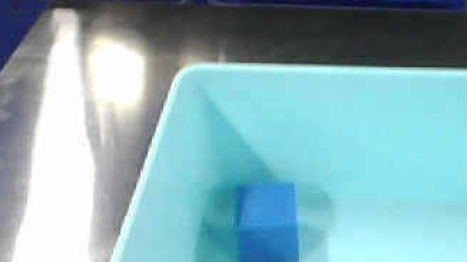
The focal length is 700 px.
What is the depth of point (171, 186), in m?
0.362
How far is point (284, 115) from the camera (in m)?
0.410
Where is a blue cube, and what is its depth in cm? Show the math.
Pixel: (265, 206)
Endpoints: (235, 225), (296, 221)
Apparent size = √((296 - 235)² + (225 - 221)²) = 61 px
Physical size ≈ 3.4 cm
Distance = focal length · physical size / apparent size = 700 · 3.4 / 61 = 39.0 cm
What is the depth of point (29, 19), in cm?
109.9
